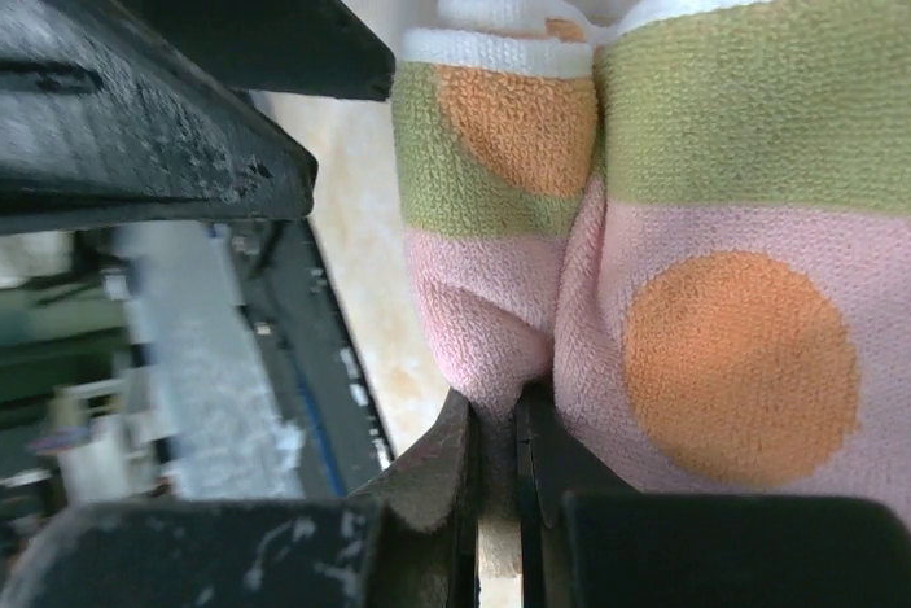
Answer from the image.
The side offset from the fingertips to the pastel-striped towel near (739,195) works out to 1.6 inches right.
